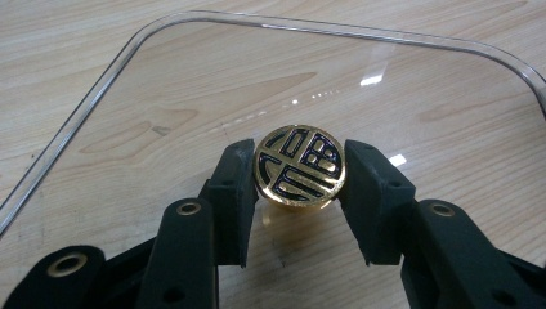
> What's the round gold knob's width? A rough figure will do.
28 mm
> What's the camera's distance to the round gold knob? A rough figure will do.
88 mm
